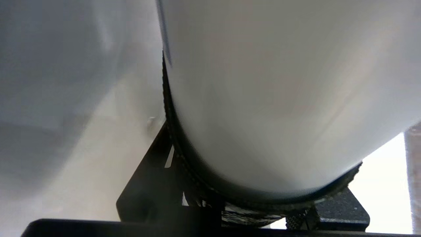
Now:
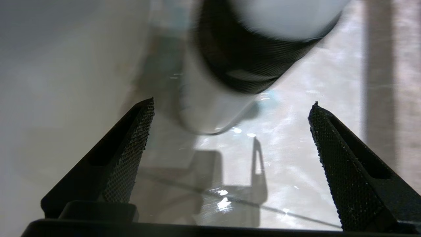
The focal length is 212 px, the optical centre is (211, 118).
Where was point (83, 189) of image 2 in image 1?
on the gripper
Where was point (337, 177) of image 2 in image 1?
on the gripper
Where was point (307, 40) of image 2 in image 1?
moved
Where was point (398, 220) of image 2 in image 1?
on the gripper
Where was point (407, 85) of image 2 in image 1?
out of view
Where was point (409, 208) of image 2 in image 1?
on the gripper
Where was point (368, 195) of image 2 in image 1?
on the gripper
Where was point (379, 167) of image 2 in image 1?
on the gripper
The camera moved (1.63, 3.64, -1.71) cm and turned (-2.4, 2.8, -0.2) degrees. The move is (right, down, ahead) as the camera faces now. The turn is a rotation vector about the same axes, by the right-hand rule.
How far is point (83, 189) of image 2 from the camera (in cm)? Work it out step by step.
Match in image 1: it moves with the camera, so can't triangulate
Depth by eye ≈ 6.5 cm
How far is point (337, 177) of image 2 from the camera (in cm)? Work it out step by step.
Match in image 1: it moves with the camera, so can't triangulate
Depth by eye ≈ 9.2 cm
